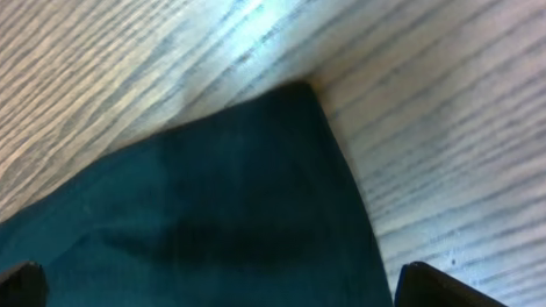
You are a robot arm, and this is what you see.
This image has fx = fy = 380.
Ignoring left-right and up-down, how far ahead of the fingers along the gripper's axis is the black fabric near (202, 244)? Reply in plain English.
The fingertips would draw even with the black fabric near (202, 244) after a forward move of 2.9 inches.
How far do the fingertips need to slide left or right to match up with the black fabric near (202, 244)? Reply in plain English.
I need to move sideways to line up with the black fabric near (202, 244), and the move is 0.4 inches left.
